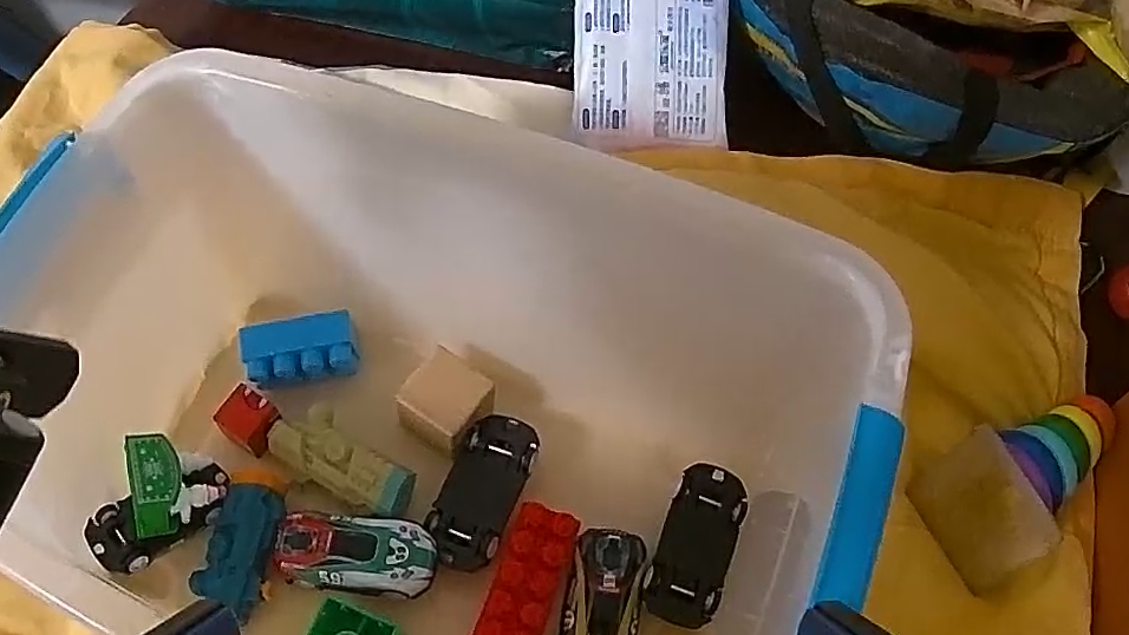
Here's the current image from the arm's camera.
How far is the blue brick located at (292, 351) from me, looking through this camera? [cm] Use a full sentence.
In this image, the depth of the blue brick located at (292, 351) is roughly 36.1 centimetres.
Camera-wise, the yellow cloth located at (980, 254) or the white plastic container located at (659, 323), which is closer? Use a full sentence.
Measured from the camera, the closer of the yellow cloth located at (980, 254) and the white plastic container located at (659, 323) is the white plastic container.
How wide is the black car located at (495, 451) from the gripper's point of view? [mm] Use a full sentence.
Side to side, the width of the black car located at (495, 451) is about 29 millimetres.
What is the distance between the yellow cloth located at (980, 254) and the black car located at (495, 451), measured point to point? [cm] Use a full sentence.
From the yellow cloth located at (980, 254) to the black car located at (495, 451) it is 26.4 centimetres.
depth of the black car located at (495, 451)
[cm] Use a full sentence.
The black car located at (495, 451) is at a depth of 35.1 centimetres.
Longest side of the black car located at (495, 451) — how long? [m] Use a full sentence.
Measured end to end, the black car located at (495, 451) is approximately 0.065 metres.
